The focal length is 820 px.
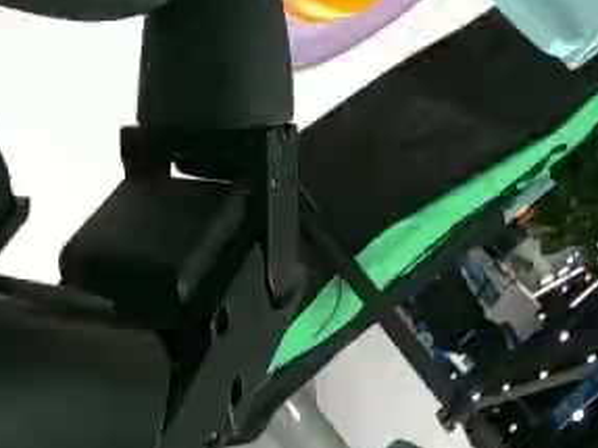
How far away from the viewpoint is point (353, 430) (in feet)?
5.94

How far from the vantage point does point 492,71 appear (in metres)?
1.03

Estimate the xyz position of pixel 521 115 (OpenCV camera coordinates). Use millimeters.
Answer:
(267, -134, 1027)

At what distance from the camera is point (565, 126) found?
3.515ft

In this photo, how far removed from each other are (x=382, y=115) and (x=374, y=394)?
3.191 ft

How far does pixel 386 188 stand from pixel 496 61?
219mm

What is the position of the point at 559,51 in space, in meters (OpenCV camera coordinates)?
(0.158, -0.107, 0.517)

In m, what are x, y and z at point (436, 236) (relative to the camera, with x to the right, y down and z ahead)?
(0.177, 0.014, 1.119)

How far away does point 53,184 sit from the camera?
1.246ft

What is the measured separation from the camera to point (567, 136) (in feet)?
3.73

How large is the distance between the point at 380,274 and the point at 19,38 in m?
0.86

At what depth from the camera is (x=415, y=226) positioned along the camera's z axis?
102.5cm

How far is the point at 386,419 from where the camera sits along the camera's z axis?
6.014ft

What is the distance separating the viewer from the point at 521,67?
3.407ft

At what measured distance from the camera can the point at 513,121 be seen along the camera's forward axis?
40.33 inches
